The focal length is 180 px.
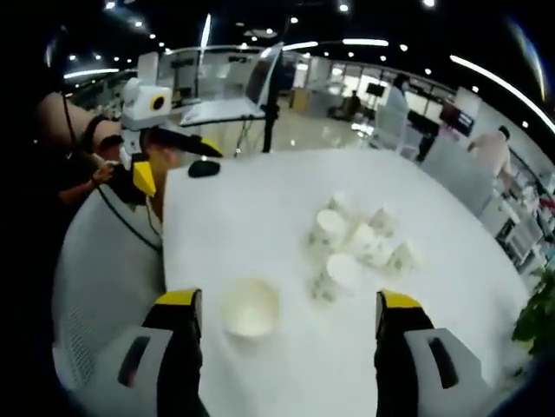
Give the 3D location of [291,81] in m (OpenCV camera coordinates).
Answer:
(0.138, -3.905, 4.517)

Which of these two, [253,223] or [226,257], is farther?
[253,223]

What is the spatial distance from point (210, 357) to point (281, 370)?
0.313 ft

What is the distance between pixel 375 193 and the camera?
53.5cm

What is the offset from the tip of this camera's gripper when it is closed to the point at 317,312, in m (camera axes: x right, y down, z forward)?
(0.035, 0.097, 0.120)

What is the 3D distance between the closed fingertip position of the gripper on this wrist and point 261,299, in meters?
0.07

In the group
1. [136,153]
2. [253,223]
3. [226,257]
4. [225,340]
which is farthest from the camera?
[253,223]

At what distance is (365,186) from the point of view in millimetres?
558

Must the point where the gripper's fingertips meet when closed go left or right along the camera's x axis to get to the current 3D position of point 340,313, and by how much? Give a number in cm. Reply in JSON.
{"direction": "right", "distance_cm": 7.2}

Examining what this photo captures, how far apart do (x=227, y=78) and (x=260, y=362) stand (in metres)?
6.27

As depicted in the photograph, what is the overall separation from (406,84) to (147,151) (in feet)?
10.25

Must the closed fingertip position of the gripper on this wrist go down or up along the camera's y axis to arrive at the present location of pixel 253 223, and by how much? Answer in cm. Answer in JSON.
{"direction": "up", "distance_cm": 3.1}

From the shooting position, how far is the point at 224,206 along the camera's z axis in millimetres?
399

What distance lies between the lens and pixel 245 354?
185 millimetres

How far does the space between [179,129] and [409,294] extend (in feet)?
1.73

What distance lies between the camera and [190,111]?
1.802 feet

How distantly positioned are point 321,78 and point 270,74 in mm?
5351

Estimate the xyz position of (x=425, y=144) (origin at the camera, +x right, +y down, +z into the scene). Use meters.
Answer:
(3.249, -1.579, 3.224)

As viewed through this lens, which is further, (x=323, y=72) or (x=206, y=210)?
(x=323, y=72)

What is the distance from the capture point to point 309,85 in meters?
4.49

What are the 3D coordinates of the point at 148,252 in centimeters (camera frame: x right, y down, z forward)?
(-24.8, 7.2, 25.6)

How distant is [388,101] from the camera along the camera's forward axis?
204.6 centimetres

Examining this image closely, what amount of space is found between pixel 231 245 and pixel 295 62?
19.121ft

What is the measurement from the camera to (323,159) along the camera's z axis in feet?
2.18

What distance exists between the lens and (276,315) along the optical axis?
163 millimetres

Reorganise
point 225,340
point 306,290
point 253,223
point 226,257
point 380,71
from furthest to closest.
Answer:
point 380,71 → point 253,223 → point 226,257 → point 306,290 → point 225,340

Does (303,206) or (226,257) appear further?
(303,206)
